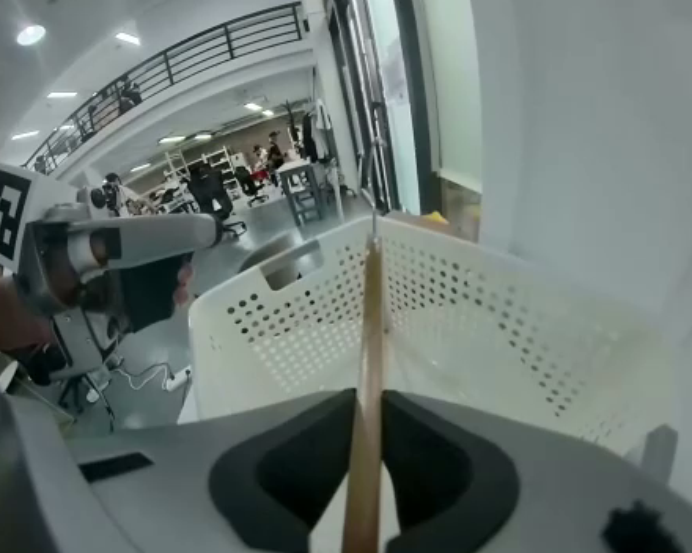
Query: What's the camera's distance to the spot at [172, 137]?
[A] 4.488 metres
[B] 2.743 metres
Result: [A]
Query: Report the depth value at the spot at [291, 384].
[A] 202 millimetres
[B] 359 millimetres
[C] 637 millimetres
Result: [B]
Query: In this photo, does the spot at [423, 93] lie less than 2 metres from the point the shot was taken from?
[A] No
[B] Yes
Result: [B]
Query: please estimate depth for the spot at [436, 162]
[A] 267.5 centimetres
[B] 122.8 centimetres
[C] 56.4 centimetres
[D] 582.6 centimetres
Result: [B]
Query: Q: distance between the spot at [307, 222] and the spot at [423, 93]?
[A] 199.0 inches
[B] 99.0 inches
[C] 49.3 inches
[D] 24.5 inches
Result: [B]
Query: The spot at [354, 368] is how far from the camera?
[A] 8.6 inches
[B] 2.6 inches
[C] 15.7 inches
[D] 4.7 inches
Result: [C]
